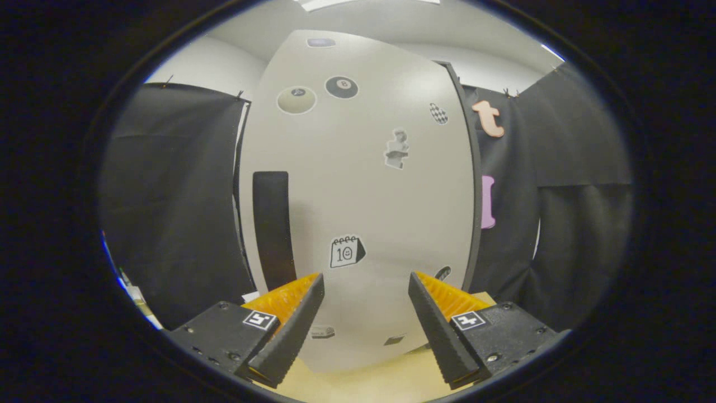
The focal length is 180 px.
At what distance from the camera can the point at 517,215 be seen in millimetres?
753

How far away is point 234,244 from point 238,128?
861 mm

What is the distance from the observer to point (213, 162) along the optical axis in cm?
75.1

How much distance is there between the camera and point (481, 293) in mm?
691

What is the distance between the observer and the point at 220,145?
0.775 metres

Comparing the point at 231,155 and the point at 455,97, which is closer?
the point at 455,97

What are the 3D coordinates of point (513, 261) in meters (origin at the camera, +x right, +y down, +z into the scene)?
(0.893, 0.361, 0.773)

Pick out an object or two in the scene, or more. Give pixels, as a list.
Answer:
- dark vertical handle (272, 224)
- small calendar sticker (347, 252)
- shoe cabinet door (363, 184)
- light wooden table (358, 380)

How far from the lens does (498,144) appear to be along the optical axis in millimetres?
739

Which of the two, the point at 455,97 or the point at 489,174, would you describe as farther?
the point at 489,174

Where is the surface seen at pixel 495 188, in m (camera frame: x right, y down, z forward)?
(0.691, -0.123, 0.770)

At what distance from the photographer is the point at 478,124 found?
75.1 cm

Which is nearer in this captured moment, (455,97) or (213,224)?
(455,97)

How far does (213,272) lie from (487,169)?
158.4cm

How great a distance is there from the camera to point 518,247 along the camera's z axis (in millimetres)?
760

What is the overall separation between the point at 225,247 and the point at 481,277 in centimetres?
149.8

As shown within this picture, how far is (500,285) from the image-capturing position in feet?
2.637

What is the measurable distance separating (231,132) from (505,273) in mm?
1975
